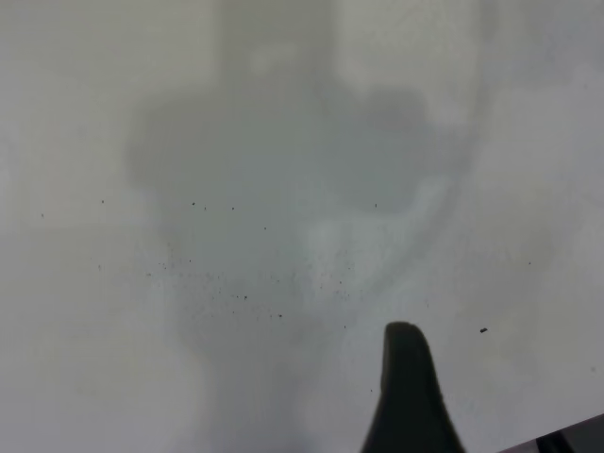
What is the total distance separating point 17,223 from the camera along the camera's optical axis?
264mm

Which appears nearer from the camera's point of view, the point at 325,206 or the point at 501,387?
the point at 325,206

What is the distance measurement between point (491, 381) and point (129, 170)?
0.731ft

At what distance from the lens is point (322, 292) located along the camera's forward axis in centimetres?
29.3

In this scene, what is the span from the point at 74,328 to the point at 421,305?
175mm

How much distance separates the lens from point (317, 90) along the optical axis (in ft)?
0.831

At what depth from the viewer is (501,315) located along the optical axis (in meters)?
0.309

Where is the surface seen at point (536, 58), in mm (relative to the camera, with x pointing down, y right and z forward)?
(-77, 100, 257)

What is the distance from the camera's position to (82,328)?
0.288m

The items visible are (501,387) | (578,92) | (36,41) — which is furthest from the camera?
(501,387)

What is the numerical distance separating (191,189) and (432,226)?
11.8 centimetres

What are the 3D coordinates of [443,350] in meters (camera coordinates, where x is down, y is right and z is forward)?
(0.063, 0.073, 0.314)

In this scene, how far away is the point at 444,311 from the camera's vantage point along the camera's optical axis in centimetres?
30.4

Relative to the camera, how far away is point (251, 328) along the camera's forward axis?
0.975ft

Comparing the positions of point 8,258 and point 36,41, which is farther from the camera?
point 8,258

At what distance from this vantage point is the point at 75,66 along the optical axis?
24.0cm

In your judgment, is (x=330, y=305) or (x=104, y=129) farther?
(x=330, y=305)

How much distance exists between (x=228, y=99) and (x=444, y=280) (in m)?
0.140

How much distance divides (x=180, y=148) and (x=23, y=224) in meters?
0.080

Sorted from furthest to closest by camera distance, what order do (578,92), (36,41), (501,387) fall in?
(501,387), (578,92), (36,41)

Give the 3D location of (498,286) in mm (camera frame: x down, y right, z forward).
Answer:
(28, 99, 301)

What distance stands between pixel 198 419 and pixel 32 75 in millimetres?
191

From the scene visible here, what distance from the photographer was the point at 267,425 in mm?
322
